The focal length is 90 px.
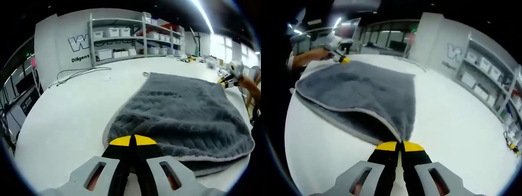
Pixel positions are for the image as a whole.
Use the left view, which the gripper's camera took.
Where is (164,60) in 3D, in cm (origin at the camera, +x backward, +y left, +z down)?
(-85.8, -36.1, -41.1)

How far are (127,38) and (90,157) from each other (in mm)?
2473

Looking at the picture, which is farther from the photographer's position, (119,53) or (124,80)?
(119,53)

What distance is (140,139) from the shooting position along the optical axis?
0.303 feet

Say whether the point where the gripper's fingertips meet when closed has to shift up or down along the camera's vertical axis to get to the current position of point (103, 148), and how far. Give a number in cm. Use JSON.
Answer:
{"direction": "down", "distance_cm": 2.7}

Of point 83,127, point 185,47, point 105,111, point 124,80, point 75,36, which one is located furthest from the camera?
point 185,47

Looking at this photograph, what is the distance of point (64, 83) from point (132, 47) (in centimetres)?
255.5

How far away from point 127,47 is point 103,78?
8.772 ft

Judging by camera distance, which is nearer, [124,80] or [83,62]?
[124,80]

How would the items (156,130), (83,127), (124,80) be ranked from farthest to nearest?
(124,80), (83,127), (156,130)

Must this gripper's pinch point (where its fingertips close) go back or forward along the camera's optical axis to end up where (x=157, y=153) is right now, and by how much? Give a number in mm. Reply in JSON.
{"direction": "back", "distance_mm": 60}

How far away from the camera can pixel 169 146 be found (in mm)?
91

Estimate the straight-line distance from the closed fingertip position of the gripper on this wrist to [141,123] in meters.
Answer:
0.020

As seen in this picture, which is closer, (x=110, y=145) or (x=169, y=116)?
(x=110, y=145)

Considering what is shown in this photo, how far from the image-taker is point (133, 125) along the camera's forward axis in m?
0.128

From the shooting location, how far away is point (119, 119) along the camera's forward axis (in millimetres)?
142

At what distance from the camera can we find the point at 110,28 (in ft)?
5.185

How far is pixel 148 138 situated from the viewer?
3.70 inches

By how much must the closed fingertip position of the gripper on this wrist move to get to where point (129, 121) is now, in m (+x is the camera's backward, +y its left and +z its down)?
(-0.009, 0.001, -0.013)

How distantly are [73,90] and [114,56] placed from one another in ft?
7.324

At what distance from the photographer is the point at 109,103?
21.7 cm

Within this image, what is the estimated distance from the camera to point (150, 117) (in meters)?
0.130

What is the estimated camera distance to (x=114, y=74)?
45.3 cm

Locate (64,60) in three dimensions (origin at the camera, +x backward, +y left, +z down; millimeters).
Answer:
(-1751, 1936, -1069)

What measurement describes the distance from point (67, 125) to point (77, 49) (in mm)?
2616

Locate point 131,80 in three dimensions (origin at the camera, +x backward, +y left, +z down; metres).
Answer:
(-0.345, 0.003, -0.068)
